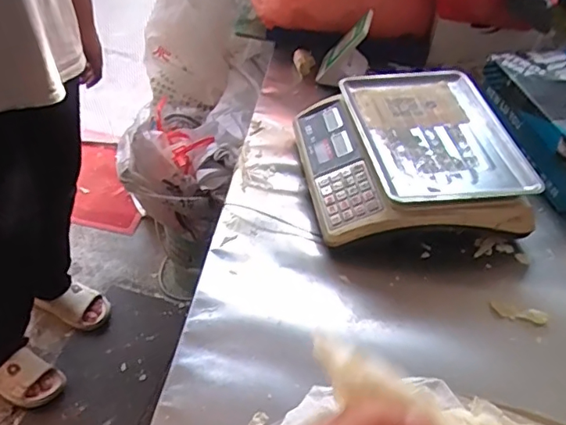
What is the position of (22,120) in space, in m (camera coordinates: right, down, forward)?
(-0.482, -0.170, 1.018)

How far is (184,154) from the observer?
1.347 meters

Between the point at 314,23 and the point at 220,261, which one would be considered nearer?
the point at 220,261

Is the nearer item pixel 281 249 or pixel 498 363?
pixel 498 363

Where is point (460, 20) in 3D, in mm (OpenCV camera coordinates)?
(403, -435, 1248)

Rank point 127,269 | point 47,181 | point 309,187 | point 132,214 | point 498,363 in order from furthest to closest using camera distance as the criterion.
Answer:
1. point 132,214
2. point 127,269
3. point 47,181
4. point 309,187
5. point 498,363

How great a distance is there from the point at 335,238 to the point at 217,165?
54.0 centimetres

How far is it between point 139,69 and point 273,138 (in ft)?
6.030

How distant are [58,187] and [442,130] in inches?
30.25

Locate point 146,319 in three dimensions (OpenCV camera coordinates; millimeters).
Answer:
(-416, 326, 1680)

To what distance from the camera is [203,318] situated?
0.749 meters

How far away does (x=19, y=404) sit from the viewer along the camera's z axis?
1413 mm

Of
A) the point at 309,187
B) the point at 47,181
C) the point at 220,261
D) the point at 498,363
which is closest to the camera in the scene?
the point at 498,363

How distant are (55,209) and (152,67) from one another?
1.825 ft

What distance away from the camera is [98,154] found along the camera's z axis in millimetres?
2212

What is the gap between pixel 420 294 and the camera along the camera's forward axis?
81.3 cm

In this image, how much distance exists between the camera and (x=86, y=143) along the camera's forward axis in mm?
2180

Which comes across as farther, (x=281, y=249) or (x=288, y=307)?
(x=281, y=249)

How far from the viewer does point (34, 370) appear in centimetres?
142.5

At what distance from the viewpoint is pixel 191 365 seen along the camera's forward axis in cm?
69.2

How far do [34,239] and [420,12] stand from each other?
998mm

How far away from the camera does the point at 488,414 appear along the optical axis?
0.624m

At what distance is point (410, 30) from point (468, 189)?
0.570 meters
